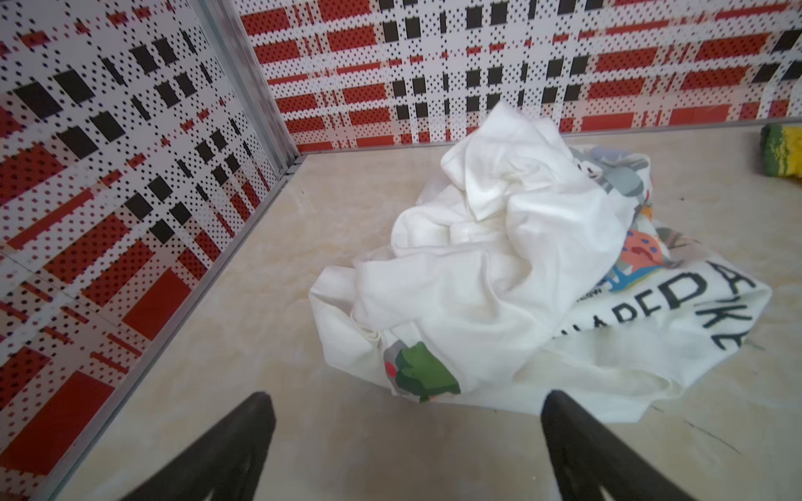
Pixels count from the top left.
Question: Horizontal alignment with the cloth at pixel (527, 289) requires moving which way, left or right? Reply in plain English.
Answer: With the gripper as reference, the cloth at pixel (527, 289) sits to the right.

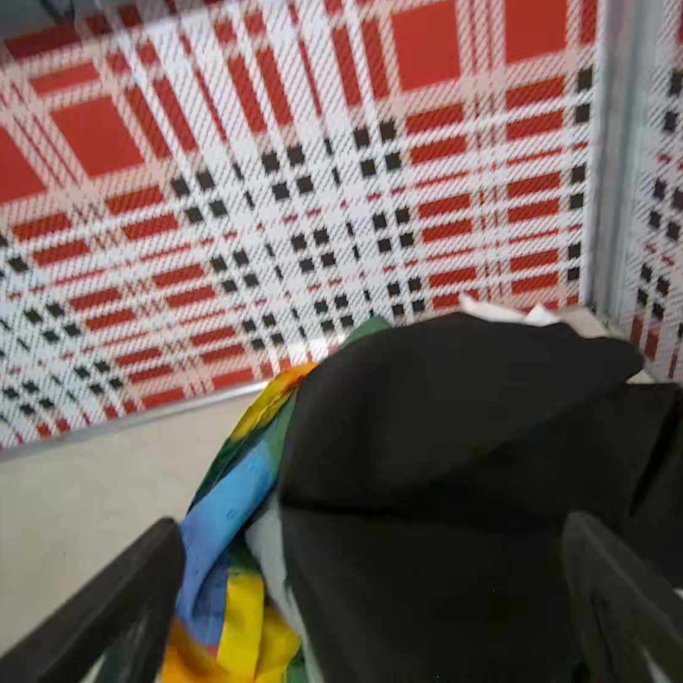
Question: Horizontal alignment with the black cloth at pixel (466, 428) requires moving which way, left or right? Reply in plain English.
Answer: With the gripper as reference, the black cloth at pixel (466, 428) sits to the right.

